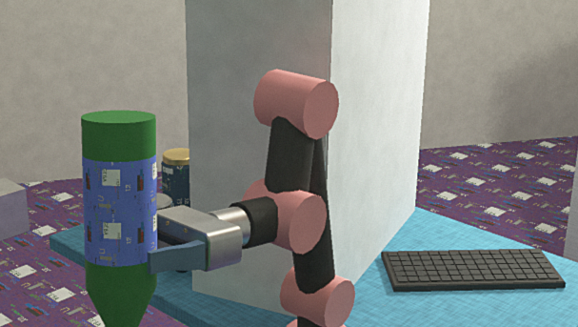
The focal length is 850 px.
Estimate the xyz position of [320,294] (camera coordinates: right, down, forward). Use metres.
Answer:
(0.044, 0.184, 1.209)

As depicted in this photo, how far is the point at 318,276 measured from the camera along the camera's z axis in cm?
120.2

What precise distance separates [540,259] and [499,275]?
106mm

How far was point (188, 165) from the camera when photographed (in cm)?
172.2

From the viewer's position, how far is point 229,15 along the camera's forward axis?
1255mm

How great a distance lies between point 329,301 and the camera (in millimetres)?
1205

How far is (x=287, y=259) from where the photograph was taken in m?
1.351

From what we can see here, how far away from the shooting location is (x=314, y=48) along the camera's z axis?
121.2 cm

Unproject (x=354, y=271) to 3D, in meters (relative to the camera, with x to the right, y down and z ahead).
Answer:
(0.113, 0.185, 1.472)

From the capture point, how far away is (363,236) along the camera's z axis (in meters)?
1.485

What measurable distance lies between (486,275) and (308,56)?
21.11 inches

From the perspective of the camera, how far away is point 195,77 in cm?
131.5

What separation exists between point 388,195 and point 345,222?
0.747 ft

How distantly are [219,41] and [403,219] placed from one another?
619 mm

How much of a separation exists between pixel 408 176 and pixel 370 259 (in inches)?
8.87

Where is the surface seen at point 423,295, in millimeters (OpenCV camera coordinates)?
(228, 223, 1451)

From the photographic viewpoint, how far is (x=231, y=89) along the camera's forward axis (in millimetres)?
1293
